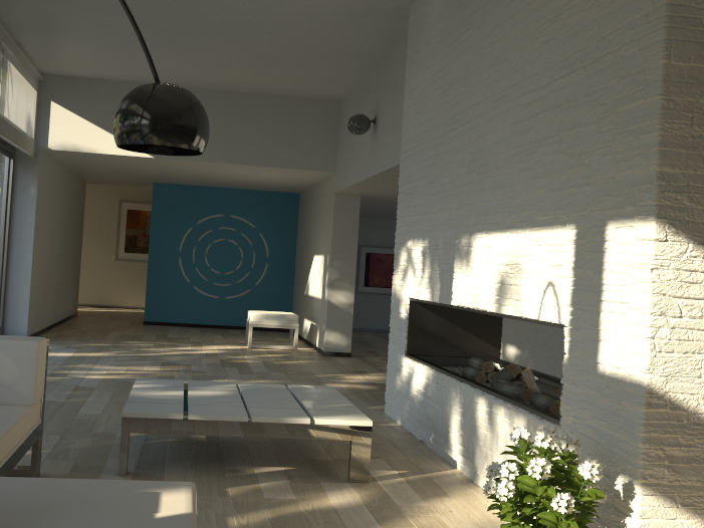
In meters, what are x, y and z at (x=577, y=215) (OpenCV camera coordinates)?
(0.90, -0.20, 3.59)

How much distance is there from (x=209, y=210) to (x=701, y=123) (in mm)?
11244

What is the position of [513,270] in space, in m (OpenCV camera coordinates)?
(0.77, 0.03, 4.26)

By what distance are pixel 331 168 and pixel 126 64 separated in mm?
2706

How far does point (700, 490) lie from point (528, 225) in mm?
1454

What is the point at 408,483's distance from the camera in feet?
14.7

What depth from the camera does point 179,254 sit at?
44.9 feet

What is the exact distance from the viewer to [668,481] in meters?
3.03

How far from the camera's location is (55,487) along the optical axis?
255 cm

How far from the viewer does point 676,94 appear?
3.03 m

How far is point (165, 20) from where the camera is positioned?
7440 mm

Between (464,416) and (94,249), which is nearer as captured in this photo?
(464,416)

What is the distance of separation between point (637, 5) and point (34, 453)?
3176 millimetres

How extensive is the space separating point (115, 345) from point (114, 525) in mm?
8239

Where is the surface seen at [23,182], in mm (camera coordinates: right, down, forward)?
(-3729, -929, 9973)

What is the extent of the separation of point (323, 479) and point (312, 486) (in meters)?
0.16

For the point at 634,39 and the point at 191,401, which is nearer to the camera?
the point at 634,39

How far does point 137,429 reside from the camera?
4.23 m

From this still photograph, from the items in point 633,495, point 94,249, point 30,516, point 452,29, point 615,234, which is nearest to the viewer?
point 30,516

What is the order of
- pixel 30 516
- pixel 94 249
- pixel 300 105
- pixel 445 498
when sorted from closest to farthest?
pixel 30 516, pixel 445 498, pixel 300 105, pixel 94 249

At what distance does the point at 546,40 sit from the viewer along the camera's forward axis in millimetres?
4031

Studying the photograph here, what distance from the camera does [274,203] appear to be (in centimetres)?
1395

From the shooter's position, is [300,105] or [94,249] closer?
[300,105]
